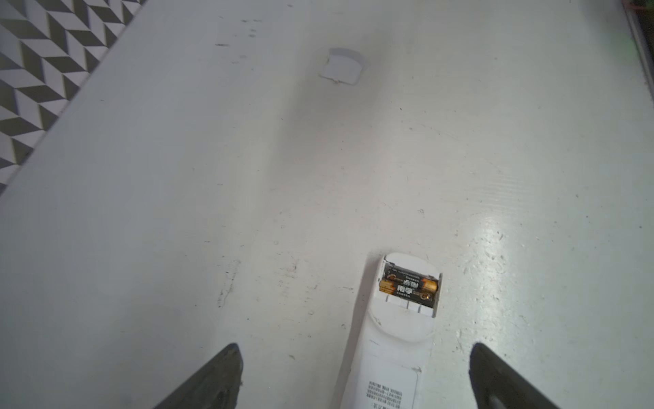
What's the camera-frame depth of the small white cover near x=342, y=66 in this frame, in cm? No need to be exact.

I'd say 29 centimeters.

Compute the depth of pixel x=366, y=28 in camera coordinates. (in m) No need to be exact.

It's about 0.32 meters away.

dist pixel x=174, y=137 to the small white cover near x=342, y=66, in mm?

It comes to 221 millimeters.

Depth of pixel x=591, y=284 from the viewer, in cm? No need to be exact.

20 centimeters from the camera.

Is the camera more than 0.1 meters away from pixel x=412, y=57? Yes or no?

Yes.

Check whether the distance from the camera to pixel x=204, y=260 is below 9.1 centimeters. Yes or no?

No.

